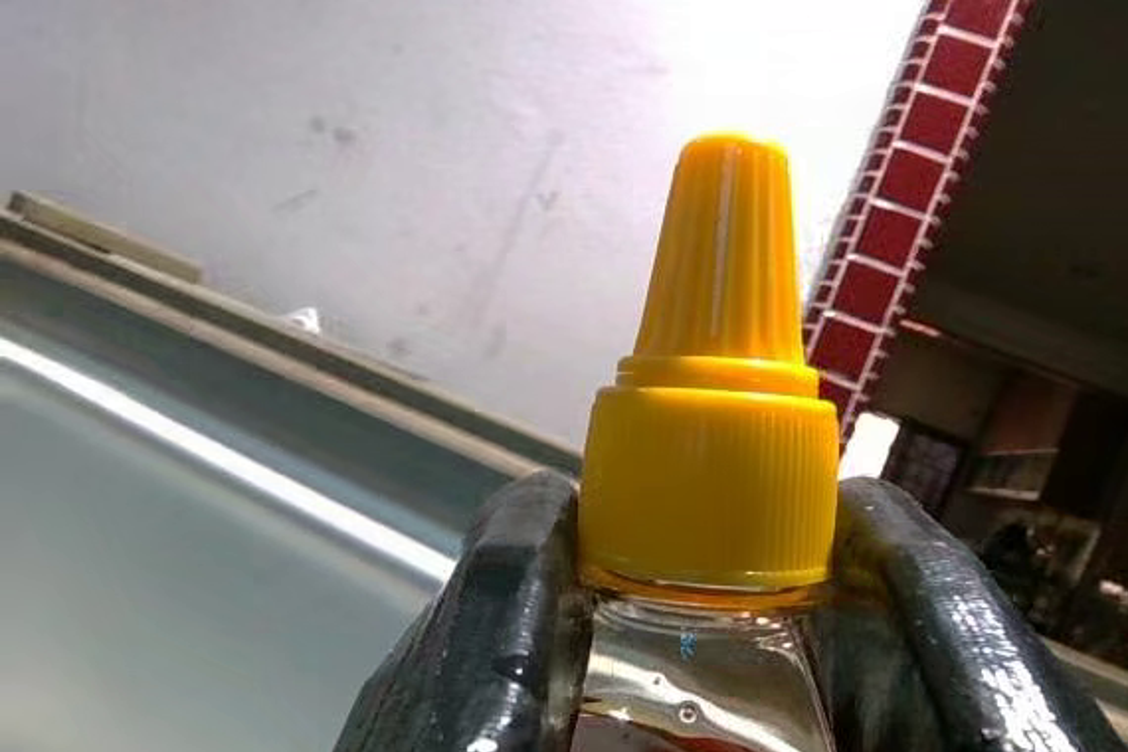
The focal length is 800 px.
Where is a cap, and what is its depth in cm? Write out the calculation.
Pixel: (715, 436)
Endpoints: (702, 584), (730, 137)
Span in the image = √((730 - 702)² + (584 - 137)²) = 448 px
Physical span ≈ 4.3 cm
Depth = focal length · physical span / span in the image = 800 · 4.3 / 448 = 7.7 cm
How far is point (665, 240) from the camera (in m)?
0.080
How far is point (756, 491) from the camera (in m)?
0.073
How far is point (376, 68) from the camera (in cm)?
86.3
